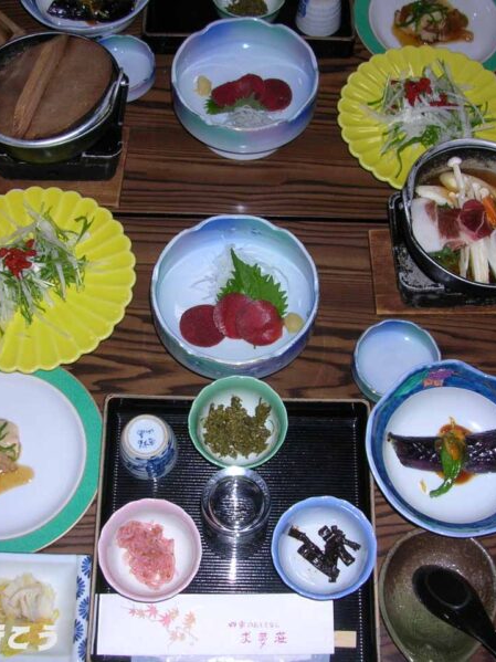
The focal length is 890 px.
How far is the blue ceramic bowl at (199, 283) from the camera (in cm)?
92.9
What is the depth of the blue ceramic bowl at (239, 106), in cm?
104.9
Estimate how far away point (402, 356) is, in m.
0.913
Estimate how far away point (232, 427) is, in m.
0.856
